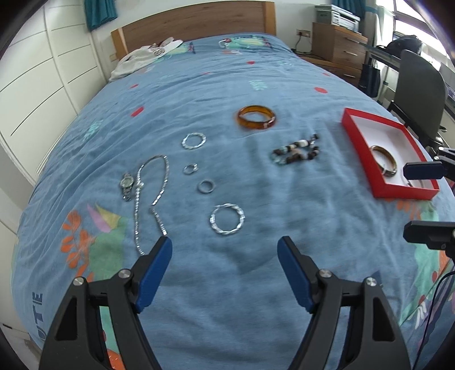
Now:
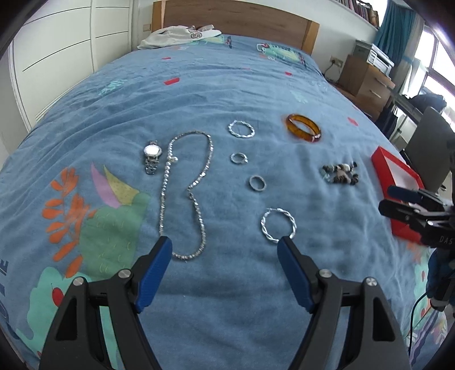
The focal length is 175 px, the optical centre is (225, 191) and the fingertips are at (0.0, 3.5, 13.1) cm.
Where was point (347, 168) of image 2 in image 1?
[303, 144]
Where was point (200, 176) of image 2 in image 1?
[160, 193]
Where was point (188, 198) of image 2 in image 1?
[152, 213]
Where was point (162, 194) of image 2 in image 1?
[135, 214]
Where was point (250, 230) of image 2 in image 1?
[200, 227]
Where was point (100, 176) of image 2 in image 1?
[94, 212]
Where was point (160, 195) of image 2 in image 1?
[134, 215]
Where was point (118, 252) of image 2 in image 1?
[113, 263]
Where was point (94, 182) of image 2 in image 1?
[92, 217]
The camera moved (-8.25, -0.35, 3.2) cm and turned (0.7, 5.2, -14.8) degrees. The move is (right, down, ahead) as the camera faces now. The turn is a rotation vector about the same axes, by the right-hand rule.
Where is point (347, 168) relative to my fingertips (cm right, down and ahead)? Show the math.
Same point in image 1: (303, 144)
Lens distortion: too large to triangulate
Depth ≈ 23.3 cm
Right of the camera ≈ 19.9 cm
Down from the camera ≈ -3.7 cm
From the fingertips = (right, down, depth) - fingertips = (19.9, -3.7, 23.3) - (0.0, 3.5, 13.1) = (19.9, -7.2, 10.2) cm
Is that point where the fingertips would close? no
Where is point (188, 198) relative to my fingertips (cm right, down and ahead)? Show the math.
Same point in image 1: (152, 213)
Lens distortion: too large to triangulate
Depth ≈ 17.9 cm
Right of the camera = (x - centre x) × depth / focal length = (188 - 225) × 17.9 / 175 = -3.8 cm
Down from the camera = (y - centre y) × depth / focal length = (198 - 191) × 17.9 / 175 = 0.7 cm
From the fingertips = (right, down, depth) - fingertips = (-3.8, 0.7, 17.9) - (0.0, 3.5, 13.1) = (-3.8, -2.8, 4.8) cm
Is that point where the fingertips would close? no
